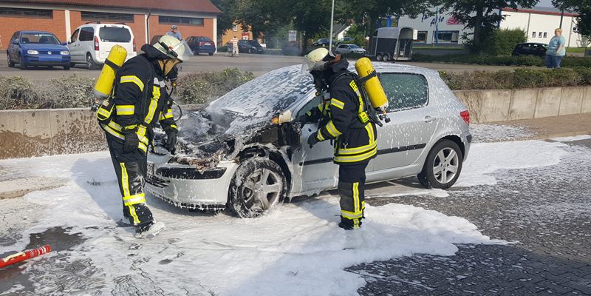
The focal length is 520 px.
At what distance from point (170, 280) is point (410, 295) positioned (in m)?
1.80

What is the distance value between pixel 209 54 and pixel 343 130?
38.0 metres

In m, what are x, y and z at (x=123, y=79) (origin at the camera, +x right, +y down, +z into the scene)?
(-1.47, -0.58, 4.39)

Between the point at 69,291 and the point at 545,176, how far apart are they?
672 cm

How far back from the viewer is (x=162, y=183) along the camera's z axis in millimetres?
5098

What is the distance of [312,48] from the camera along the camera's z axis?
5425 centimetres

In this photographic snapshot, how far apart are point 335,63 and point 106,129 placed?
216cm

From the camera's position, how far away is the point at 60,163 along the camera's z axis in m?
7.16

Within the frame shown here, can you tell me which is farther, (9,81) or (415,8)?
(415,8)

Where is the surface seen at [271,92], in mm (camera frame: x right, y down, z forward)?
(-282, -646, 6059)

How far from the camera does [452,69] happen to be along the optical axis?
2755cm

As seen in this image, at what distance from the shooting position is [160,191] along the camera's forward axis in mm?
5176

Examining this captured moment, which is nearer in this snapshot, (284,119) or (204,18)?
(284,119)

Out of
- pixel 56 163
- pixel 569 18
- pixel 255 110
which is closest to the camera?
pixel 255 110

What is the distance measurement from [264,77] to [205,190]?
223 centimetres

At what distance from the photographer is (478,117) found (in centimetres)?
1220

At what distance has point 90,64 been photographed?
2012cm

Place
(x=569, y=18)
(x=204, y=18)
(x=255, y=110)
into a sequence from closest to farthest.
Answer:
(x=255, y=110) < (x=204, y=18) < (x=569, y=18)

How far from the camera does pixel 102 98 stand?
461cm

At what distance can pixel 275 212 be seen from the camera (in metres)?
5.46

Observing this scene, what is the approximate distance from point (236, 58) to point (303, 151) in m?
33.0

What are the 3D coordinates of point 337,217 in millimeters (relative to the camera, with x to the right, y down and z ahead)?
(451, 734, 5480)

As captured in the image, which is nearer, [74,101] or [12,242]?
[12,242]
